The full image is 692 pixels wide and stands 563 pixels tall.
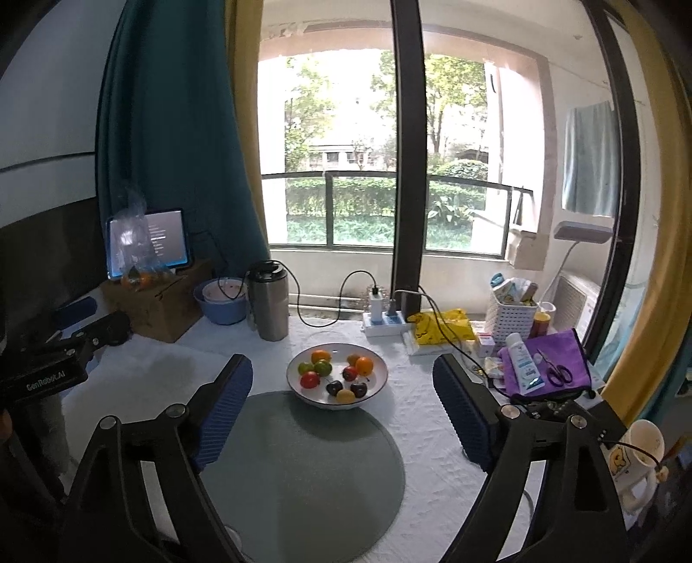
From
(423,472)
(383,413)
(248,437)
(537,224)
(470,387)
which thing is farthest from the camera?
(537,224)

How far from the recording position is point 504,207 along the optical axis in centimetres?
191.4

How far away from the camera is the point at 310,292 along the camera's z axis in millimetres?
2228

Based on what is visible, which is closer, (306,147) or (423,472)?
(423,472)

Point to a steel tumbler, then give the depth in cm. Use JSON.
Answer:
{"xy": [269, 303], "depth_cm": 55.1}

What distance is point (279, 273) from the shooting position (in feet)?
1.845

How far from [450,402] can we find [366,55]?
8.036 feet

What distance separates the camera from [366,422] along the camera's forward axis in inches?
14.75

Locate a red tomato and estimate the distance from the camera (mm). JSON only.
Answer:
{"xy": [309, 380], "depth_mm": 434}

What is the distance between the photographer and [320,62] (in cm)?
168.6

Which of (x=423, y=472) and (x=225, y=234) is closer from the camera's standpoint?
(x=423, y=472)

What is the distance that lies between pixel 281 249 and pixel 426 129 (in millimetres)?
1870

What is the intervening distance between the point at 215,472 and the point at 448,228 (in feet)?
7.400

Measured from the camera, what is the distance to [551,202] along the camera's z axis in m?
1.601

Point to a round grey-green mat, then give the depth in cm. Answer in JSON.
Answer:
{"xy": [303, 468], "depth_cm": 29.4}

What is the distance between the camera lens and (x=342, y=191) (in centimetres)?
206.8

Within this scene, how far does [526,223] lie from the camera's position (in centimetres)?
183.8

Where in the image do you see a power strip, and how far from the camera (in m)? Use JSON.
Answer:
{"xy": [384, 322], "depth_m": 0.616}

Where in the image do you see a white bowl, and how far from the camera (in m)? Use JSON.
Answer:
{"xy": [380, 367], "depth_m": 0.470}

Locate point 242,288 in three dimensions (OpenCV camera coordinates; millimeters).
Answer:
(-263, 15, 671)

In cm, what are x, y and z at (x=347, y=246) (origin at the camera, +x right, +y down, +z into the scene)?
(4.1, -31.3, 225.4)

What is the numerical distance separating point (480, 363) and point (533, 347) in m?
0.123
